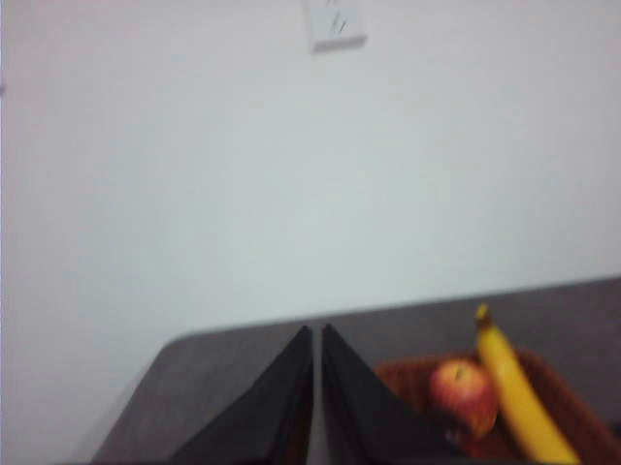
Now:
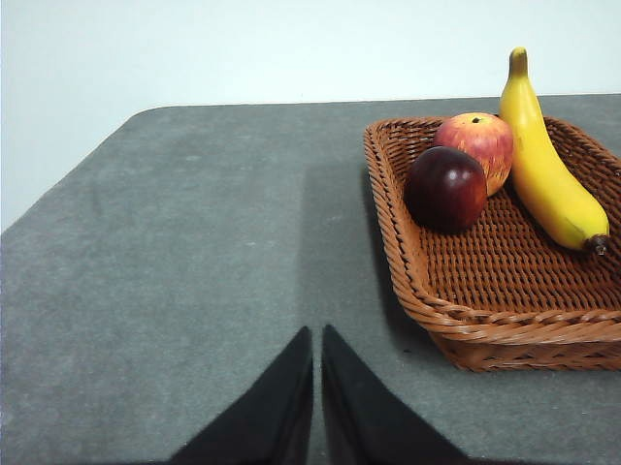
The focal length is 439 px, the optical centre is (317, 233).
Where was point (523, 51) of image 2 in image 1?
[485, 313]
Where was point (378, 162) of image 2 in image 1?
hidden
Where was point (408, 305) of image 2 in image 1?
out of view
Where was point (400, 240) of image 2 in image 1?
out of view
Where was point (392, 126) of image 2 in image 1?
[391, 372]
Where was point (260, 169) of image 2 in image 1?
hidden
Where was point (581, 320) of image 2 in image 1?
out of view
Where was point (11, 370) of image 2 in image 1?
out of view
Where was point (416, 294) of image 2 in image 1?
out of view
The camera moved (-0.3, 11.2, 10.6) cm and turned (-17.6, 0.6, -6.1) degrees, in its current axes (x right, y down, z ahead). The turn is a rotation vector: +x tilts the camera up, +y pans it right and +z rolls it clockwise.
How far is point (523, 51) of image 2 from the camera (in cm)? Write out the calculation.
Same point in image 1: (485, 313)
Lens distortion: small
Without the rotation = (485, 313) rotated by (17.6, -0.6, 6.1) degrees = (475, 194)
Shift in y = 194 - 51 = 143 px
Pixels from centre = 194 - 233 = -39 px
Depth = (focal length * move down - pixels from centre * move ahead) / shift = (439 * 11.2 - (-39) * 10.6) / 143 = (4916.8 - (-413.4)) / 143 = 5330.2 / 143 = 37.3 cm
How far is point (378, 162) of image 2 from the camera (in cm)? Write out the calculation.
Same point in image 1: hidden, so can't triangulate
Depth by eye ≈ 34.8 cm
